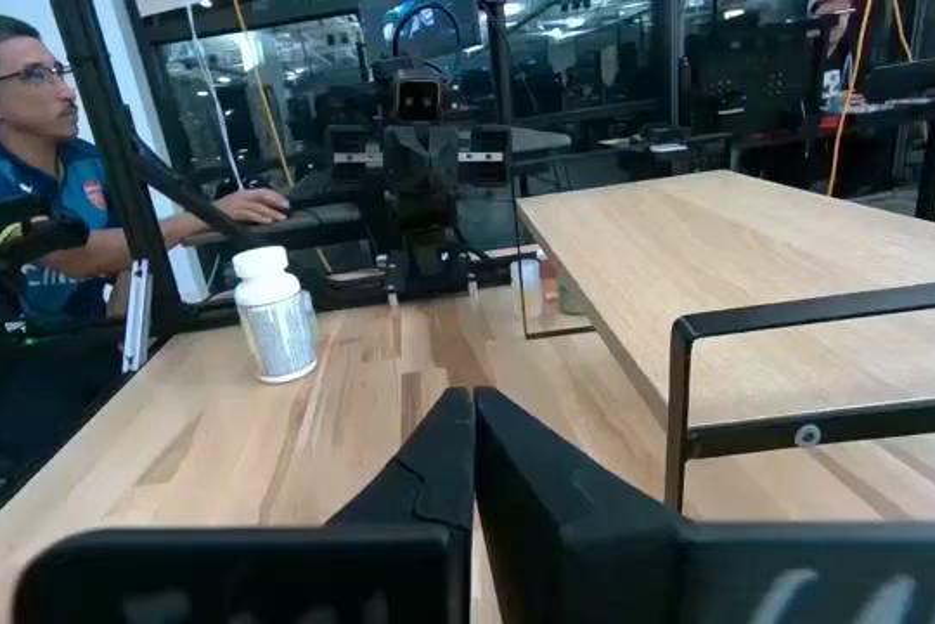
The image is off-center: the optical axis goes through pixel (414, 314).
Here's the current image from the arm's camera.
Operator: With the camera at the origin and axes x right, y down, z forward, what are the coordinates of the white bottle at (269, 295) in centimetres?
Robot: (-15.6, -2.0, 56.2)
